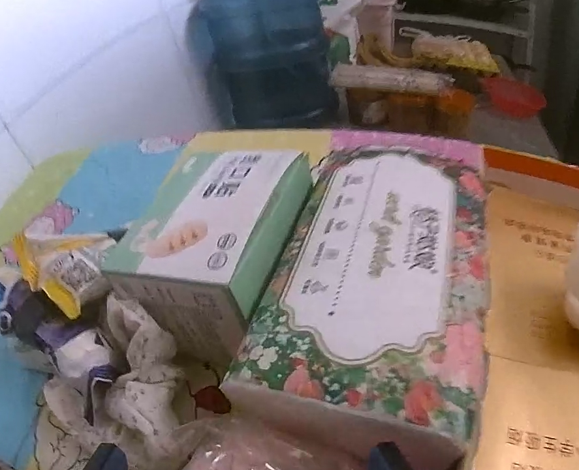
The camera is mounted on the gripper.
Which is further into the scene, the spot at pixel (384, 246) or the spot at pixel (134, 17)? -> Between the spot at pixel (384, 246) and the spot at pixel (134, 17), the object deeper in the scene is the spot at pixel (134, 17).
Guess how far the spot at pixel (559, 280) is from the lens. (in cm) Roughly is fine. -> From the viewpoint of this photo, the spot at pixel (559, 280) is 19 cm away.
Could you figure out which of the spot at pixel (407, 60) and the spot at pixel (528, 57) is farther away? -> Between the spot at pixel (528, 57) and the spot at pixel (407, 60), the one that lies farther from the camera is the spot at pixel (528, 57).
